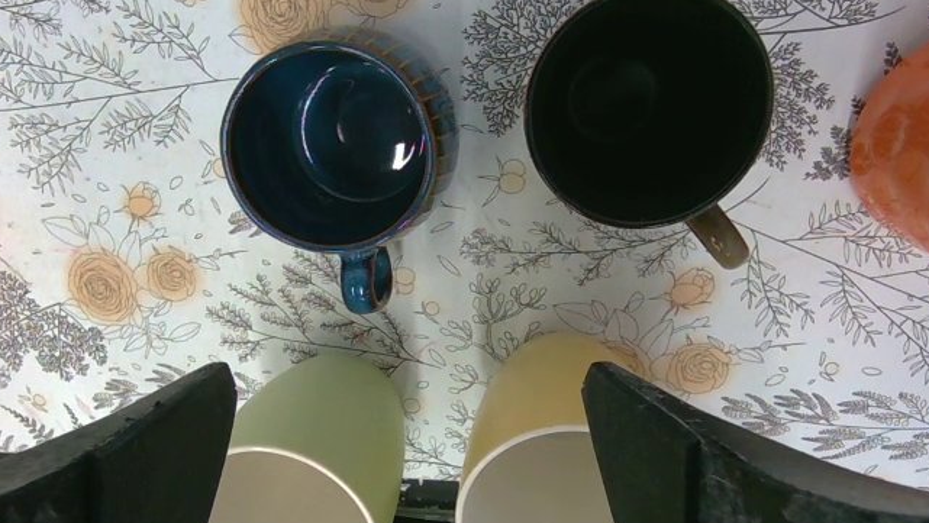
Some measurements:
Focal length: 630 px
1. Which way, left or right in the camera's view, would the black mug at (651, 80) move if kicked on the side turned away from the pale green mug at (305, 503)?
left
2. With x set to the black mug at (651, 80)'s center column, would img[:, :x] contain the dark blue mug at (339, 122)'s center?
yes
3. If the camera pans right, does the pale green mug at (305, 503) leave the frame later or earlier than whatever is at the centre right now?
earlier
4. Tearing strips off a print of this image starting at its top, which of the black mug at (651, 80) or the pale green mug at (305, 503) is torn away first?
the black mug
5. Going from the top of the image toward the bottom, which do you get to later: the dark blue mug at (339, 122) or the pale green mug at (305, 503)?
the pale green mug
